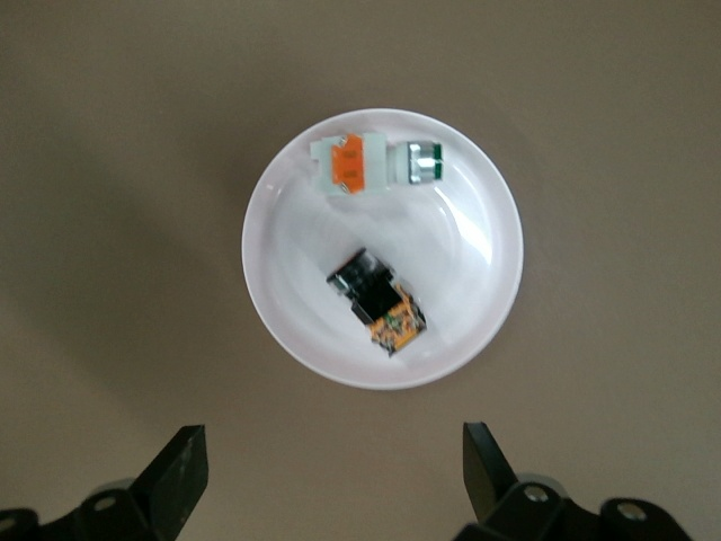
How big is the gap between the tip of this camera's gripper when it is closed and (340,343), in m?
0.148

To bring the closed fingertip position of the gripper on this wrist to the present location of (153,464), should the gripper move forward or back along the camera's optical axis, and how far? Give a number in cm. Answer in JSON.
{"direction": "back", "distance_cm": 4.3}

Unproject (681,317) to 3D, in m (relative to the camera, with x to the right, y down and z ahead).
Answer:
(0.212, 0.030, 0.288)

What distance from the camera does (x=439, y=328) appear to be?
301 millimetres

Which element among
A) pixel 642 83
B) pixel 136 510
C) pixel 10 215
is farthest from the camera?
pixel 10 215

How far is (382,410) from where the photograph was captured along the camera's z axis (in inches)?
12.67

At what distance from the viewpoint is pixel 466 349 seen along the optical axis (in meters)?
0.296

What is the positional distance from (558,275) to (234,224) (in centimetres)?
22.6

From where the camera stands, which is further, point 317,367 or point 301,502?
point 301,502

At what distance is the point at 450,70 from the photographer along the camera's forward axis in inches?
10.98

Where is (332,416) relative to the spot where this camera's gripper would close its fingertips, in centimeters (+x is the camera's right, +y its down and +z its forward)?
(-1.2, 4.8, 16.3)

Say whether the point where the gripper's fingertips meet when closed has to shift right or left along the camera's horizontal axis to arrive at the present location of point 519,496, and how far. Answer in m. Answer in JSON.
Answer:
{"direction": "right", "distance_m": 0.048}

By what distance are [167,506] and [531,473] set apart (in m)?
0.279

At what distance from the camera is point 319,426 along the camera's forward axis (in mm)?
329

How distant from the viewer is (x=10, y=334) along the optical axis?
0.344 metres

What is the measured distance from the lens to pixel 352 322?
30.9 cm

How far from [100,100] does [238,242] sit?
13.9 cm

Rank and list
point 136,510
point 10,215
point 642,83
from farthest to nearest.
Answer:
point 10,215 > point 642,83 > point 136,510

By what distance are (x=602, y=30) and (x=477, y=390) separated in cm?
24.6

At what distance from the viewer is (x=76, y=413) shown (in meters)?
0.350

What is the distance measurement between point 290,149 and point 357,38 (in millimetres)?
84

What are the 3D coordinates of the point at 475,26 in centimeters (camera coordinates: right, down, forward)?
(7.1, -15.5, 27.3)

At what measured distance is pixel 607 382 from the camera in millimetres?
300

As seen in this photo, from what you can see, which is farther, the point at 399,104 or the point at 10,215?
the point at 10,215

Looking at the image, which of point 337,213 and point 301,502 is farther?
point 301,502

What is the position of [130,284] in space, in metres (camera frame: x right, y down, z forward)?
(-0.176, 0.009, 0.327)

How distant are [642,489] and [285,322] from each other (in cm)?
28.3
